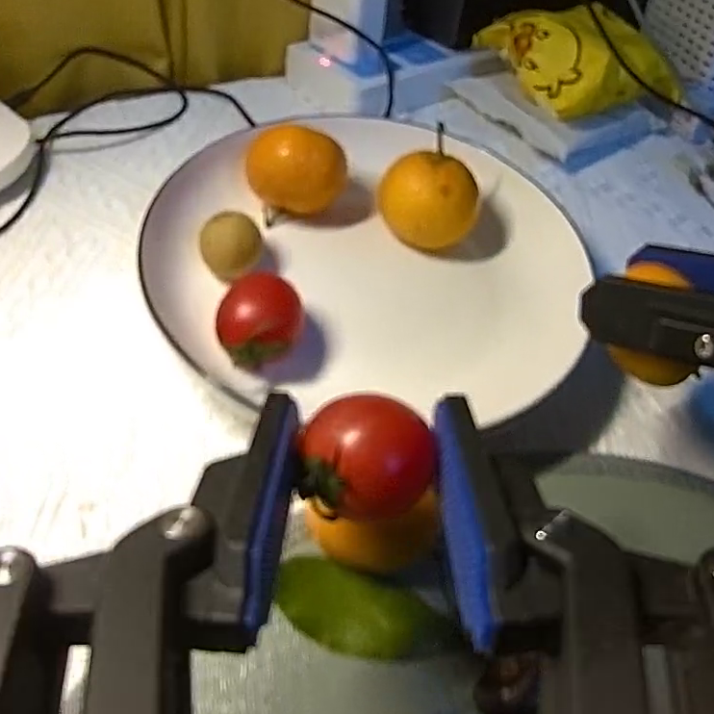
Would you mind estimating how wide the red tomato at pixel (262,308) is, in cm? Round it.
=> My estimate is 3 cm.
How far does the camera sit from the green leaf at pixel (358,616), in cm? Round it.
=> It's roughly 14 cm from the lens.
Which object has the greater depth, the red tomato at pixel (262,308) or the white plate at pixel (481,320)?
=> The farther one is the white plate.
